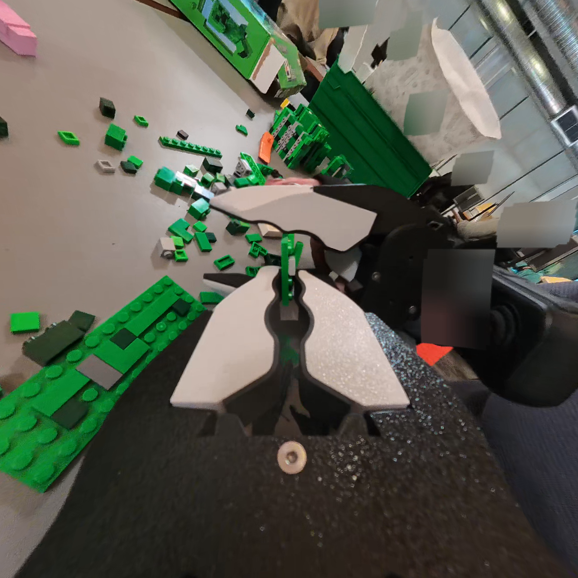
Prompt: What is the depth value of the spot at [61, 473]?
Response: Around 8.6 centimetres.

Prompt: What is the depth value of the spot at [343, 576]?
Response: Around 3.6 centimetres.

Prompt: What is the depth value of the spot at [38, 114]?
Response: Around 15.3 centimetres.

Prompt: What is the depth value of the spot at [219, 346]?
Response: Around 8.0 centimetres.

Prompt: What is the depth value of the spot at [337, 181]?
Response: Around 16.1 centimetres.

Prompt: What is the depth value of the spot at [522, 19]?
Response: Around 394.7 centimetres.

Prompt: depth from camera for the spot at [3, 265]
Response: Around 10.6 centimetres.

